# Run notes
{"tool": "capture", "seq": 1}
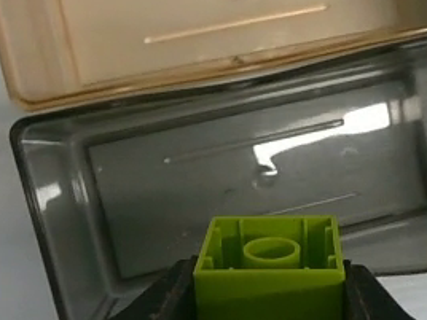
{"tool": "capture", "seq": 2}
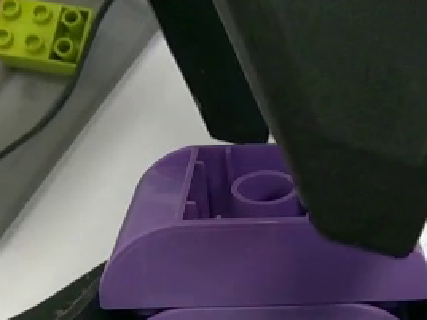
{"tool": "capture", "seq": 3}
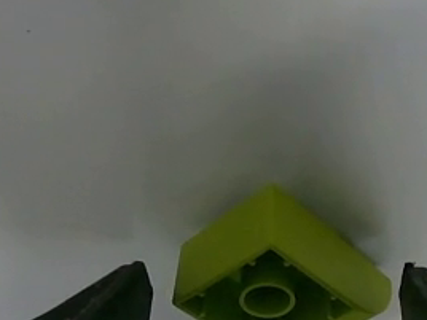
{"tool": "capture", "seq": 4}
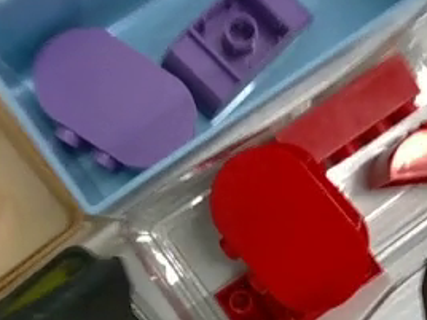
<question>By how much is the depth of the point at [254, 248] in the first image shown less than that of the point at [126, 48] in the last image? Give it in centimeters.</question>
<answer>9.8 centimetres</answer>
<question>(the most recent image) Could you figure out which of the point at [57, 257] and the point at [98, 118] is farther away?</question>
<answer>the point at [98, 118]</answer>
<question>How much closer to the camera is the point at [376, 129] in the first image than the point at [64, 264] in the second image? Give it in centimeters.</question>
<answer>5.9 centimetres</answer>
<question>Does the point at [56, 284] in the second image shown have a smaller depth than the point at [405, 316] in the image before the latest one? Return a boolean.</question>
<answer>false</answer>
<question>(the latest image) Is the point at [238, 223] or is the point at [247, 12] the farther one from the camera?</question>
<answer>the point at [247, 12]</answer>
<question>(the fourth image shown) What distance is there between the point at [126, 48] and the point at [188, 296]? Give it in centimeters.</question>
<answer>10.5 centimetres</answer>
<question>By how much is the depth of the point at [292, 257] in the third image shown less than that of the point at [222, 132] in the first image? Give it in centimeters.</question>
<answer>13.2 centimetres</answer>
